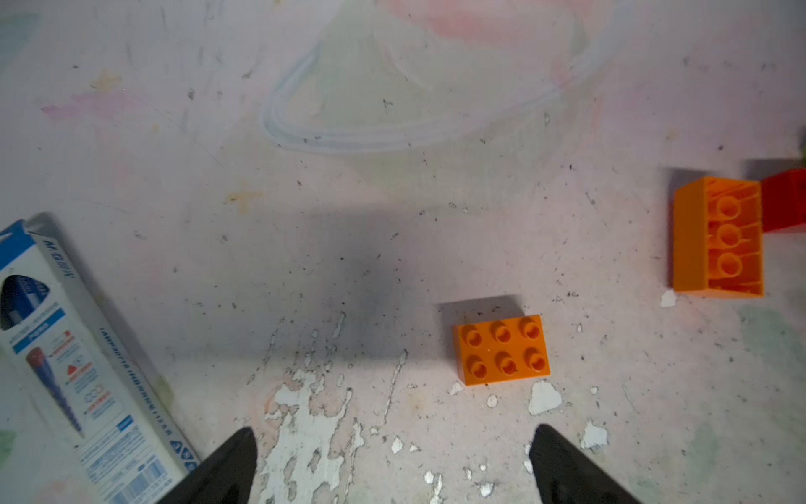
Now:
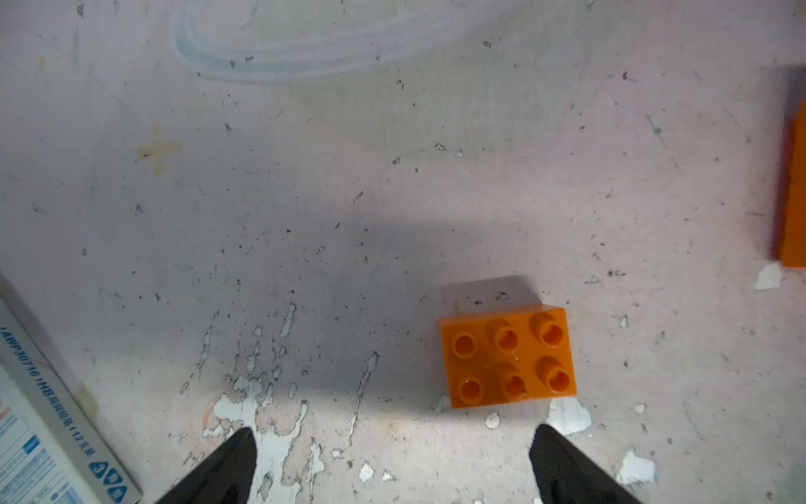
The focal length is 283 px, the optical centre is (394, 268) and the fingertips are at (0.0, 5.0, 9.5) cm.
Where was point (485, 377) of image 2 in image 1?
[489, 361]
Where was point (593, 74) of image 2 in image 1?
[551, 164]
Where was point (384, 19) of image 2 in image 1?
[414, 120]
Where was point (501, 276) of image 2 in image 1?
[495, 295]
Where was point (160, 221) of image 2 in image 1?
[241, 248]
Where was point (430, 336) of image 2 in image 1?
[446, 337]
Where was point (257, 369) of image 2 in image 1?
[313, 363]
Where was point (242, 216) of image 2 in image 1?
[306, 247]
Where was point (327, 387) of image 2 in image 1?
[368, 377]
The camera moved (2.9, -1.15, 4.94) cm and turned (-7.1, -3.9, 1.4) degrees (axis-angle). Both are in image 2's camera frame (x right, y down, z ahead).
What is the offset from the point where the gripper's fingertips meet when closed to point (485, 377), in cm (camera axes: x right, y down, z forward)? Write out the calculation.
Match in image 1: (489, 361)
Lens distortion: small
Corrected for the turn = (489, 361) rotated by (7.1, 3.9, -1.4) degrees = (509, 323)
Disparity in y = 323 - 377 = -54 px
Pixels from centre = 323 - 268 = 55 px
Depth = (focal length · move down - pixels from centre · move ahead) / disparity = (283 · (-1.15) - 55 · 4.94) / (-54) = (-325.45 - 271.7) / (-54) = -597.15 / (-54) = 11.1 cm
Right of the camera ≈ 3.6 cm
Down from the camera ≈ 4.0 cm
Offset = (right, down, depth) - fingertips = (3.6, 4.0, 11.1) - (0.0, 5.0, 9.5) = (3.6, -1.0, 1.6) cm
Between the fingers? no
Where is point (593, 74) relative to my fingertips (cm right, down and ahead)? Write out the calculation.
Match in image 1: (551, 164)
Lens distortion: small
Corrected for the turn = (551, 164) rotated by (7.1, 3.9, -1.4) degrees = (584, 112)
Disparity in y = 112 - 74 = 38 px
Pixels from centre = 112 - 268 = -156 px
Depth = (focal length · move down - pixels from centre · move ahead) / disparity = (283 · (-1.15) - (-156) · 4.94) / 38 = (-325.45 - (-770.64)) / 38 = 445.19 / 38 = 11.7 cm
Right of the camera ≈ 8.3 cm
Down from the camera ≈ -7.6 cm
Offset = (right, down, depth) - fingertips = (8.3, -7.6, 11.7) - (0.0, 5.0, 9.5) = (8.3, -12.6, 2.2) cm
Between the fingers? no
